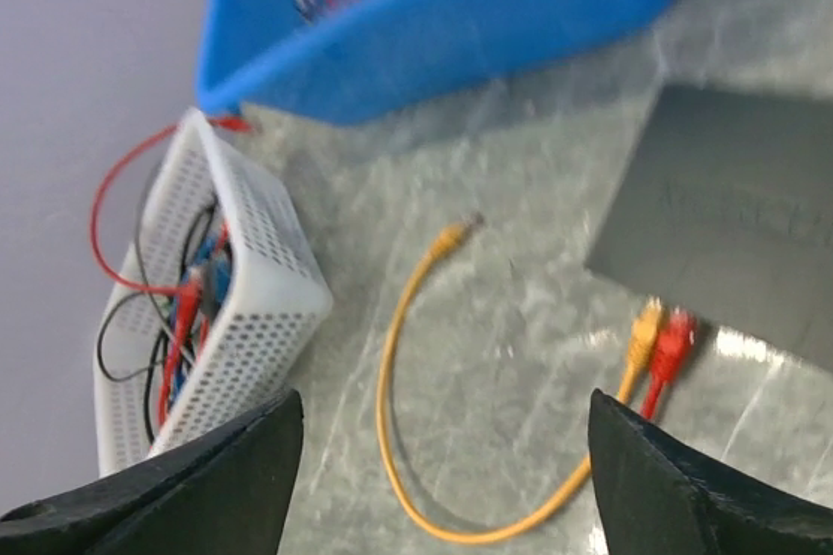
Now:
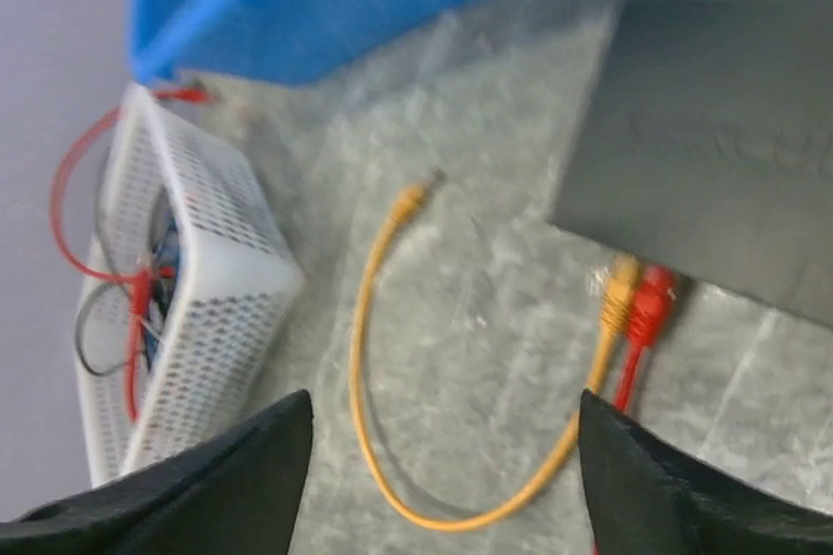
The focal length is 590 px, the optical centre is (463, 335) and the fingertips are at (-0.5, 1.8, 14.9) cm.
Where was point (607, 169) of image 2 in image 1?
[641, 226]
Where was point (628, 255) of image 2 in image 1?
[654, 300]
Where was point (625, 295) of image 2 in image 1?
[651, 335]
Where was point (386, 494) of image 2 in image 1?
[405, 507]
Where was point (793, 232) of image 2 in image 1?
[802, 291]
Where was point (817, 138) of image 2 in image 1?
[825, 216]
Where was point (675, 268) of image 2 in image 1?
[696, 314]
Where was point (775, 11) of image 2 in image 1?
[789, 110]
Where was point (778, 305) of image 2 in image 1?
[787, 351]
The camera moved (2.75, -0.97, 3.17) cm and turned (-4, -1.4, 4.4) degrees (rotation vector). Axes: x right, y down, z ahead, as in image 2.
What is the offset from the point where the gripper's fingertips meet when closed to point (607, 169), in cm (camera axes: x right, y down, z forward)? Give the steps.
In image 1: (641, 226)
Lens distortion: small
Corrected for the turn = (641, 226) rotated by (4, 1.4, -4.4) degrees = (649, 167)
Parallax in x = 649 - 607 = 42 px
Pixels from centre = 649 - 463 = 186 px
Depth = (focal length * move right - pixels from centre * move ahead) / parallax = (590 * 2.75 - 186 * 3.17) / 42 = (1622.5 - 589.62) / 42 = 1032.88 / 42 = 24.6 cm
Right of the camera = (x - centre x) * depth / focal length = (607 - 463) * 24.6 / 590 = 6.0 cm
Down from the camera = (y - centre y) * depth / focal length = (169 - 335) * 24.6 / 590 = -6.9 cm
Offset = (right, down, depth) - fingertips = (6.0, -6.9, 24.6) - (-0.5, 1.8, 14.9) = (6.5, -8.7, 9.7) cm
Between the fingers? no
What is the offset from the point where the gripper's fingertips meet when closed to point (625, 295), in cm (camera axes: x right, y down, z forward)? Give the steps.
In image 1: (651, 335)
Lens distortion: small
Corrected for the turn = (651, 335) rotated by (4, 1.4, -4.4) degrees = (665, 278)
Parallax in x = 665 - 625 = 40 px
Pixels from centre = 665 - 463 = 202 px
Depth = (focal length * move right - pixels from centre * move ahead) / parallax = (590 * 2.75 - 202 * 3.17) / 40 = (1622.5 - 640.34) / 40 = 982.16 / 40 = 24.6 cm
Right of the camera = (x - centre x) * depth / focal length = (625 - 463) * 24.6 / 590 = 6.8 cm
Down from the camera = (y - centre y) * depth / focal length = (295 - 335) * 24.6 / 590 = -1.7 cm
Offset = (right, down, depth) - fingertips = (6.8, -1.7, 24.6) - (-0.5, 1.8, 14.9) = (7.3, -3.5, 9.7) cm
Between the fingers? no
